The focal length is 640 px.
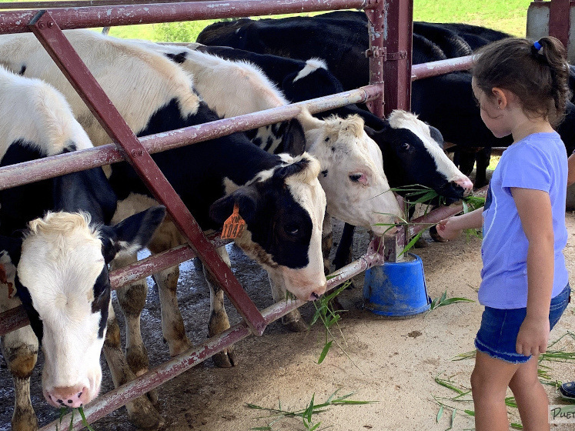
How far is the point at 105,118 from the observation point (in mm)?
2580

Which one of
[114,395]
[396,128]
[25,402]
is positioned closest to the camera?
[114,395]

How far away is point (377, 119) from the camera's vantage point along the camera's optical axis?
4045 millimetres

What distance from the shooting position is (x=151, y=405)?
3215 millimetres

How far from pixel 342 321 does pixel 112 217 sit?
1.75 metres

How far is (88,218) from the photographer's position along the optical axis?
101 inches

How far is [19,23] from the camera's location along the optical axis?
2.30 m

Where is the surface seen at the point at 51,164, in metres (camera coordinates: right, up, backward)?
(-0.87, 0.19, -2.42)

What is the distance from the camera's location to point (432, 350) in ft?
12.3

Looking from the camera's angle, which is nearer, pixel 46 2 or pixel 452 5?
pixel 46 2

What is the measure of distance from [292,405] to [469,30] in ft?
17.3

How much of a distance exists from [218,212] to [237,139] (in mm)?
661

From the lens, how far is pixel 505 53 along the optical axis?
209 centimetres

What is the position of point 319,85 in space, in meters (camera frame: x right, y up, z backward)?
(0.23, 0.94, -4.66)

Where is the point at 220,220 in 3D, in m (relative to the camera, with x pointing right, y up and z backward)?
(-0.31, -0.02, -2.98)

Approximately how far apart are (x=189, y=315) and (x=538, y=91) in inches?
123

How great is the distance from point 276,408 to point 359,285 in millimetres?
1772

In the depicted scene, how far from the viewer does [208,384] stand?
359 centimetres

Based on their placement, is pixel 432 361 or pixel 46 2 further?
pixel 46 2

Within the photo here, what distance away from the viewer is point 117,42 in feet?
13.2

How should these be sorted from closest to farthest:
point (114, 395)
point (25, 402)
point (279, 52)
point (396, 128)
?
point (114, 395) → point (25, 402) → point (396, 128) → point (279, 52)

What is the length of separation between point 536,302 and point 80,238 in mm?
1585

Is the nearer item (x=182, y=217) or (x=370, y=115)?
(x=182, y=217)
